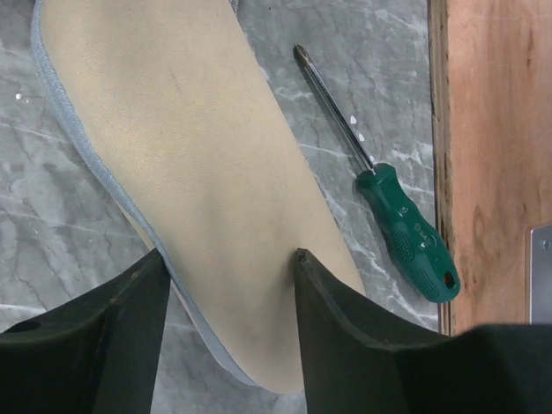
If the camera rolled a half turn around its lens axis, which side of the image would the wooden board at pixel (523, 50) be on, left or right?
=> left
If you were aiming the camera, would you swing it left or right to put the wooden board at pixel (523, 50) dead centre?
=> right
